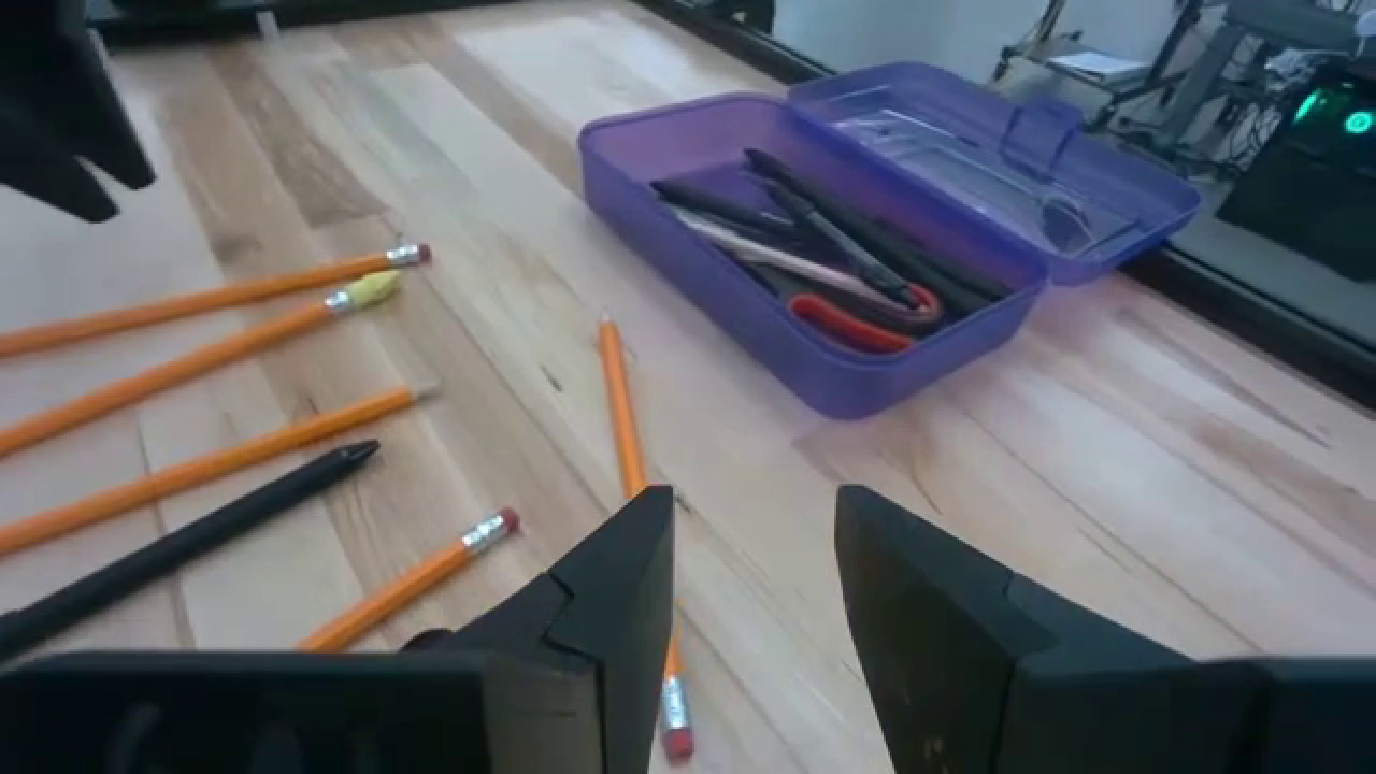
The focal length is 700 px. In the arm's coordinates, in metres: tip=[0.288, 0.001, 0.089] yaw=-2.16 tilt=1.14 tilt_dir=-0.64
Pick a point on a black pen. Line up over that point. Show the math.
Black pen: pixel (35, 622)
Where the gripper would land: (690, 740)
Gap right in the picture ~ -0.179 m
Gap up in the picture ~ 0.023 m
Picture right, in the arm's axes = (cos(yaw), sin(yaw)) = (cos(-2.16), sin(-2.16)) = (-0.556, -0.831)
Picture up, in the arm's axes = (-sin(yaw), cos(yaw)) = (0.831, -0.556)
Move = gap right * picture right + gap up * picture up = -0.179 * (-0.556, -0.831) + 0.023 * (0.831, -0.556) = (0.119, 0.136) m
Goal = tip + move = (0.288, 0.001) + (0.119, 0.136) = (0.407, 0.137) m
Length of the move = sqrt(0.119**2 + 0.136**2) = 0.181 m
Lined up before the move (within 0.02 m)? 0.181 >= 0.02, so no
